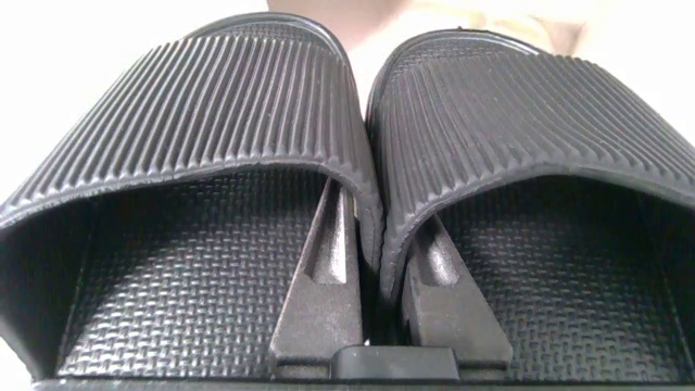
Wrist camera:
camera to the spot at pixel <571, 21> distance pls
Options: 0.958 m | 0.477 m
0.477 m
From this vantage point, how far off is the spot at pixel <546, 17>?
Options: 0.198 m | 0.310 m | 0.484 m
0.484 m
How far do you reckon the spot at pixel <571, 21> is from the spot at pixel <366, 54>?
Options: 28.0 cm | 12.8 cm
28.0 cm
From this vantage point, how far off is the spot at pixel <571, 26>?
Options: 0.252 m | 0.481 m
0.481 m
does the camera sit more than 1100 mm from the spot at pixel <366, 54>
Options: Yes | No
No
